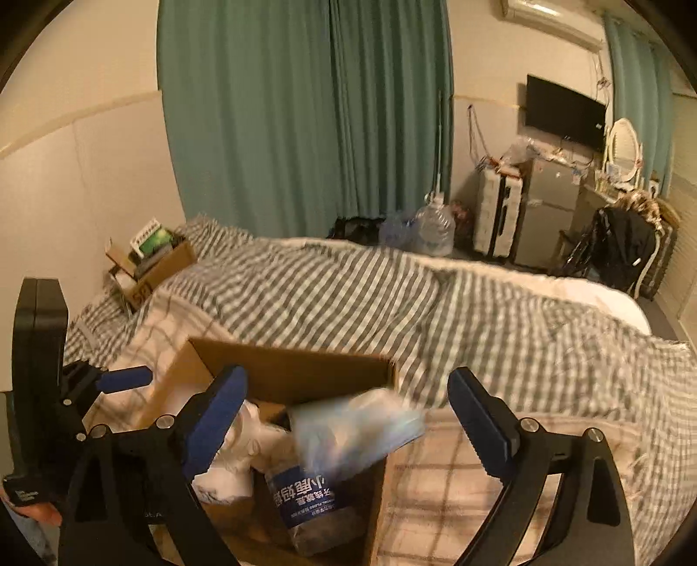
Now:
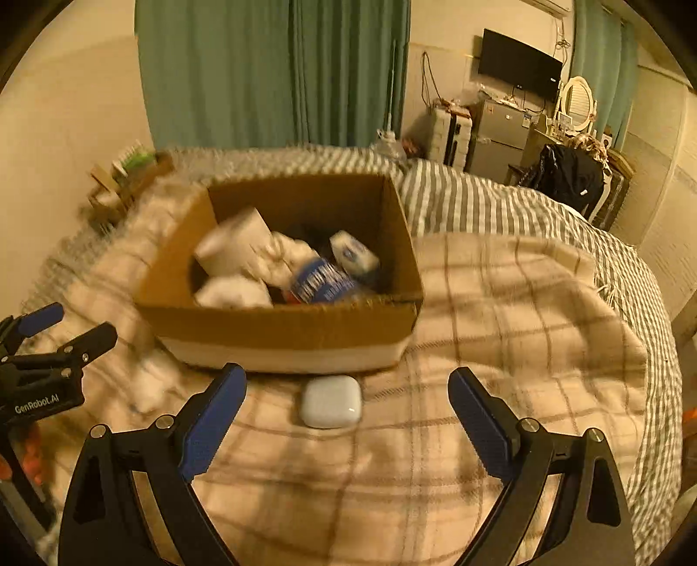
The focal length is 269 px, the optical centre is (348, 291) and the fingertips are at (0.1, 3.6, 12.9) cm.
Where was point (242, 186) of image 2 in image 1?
[225, 346]
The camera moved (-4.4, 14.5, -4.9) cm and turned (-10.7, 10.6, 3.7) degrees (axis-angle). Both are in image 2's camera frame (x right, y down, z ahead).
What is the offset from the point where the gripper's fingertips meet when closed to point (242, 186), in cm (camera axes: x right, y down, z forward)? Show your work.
Same point in image 1: (225, 346)
Lens distortion: too large to triangulate
Depth ≈ 27.8 cm
Right of the camera ≈ -12.3 cm
Down from the camera ≈ -12.2 cm
From the fingertips = (right, down, depth) - fingertips = (-12.3, -12.2, 27.8) - (0.1, 3.6, 12.9) = (-12.4, -15.8, 14.9) cm
If I closed now, would that point be between the fingertips? no
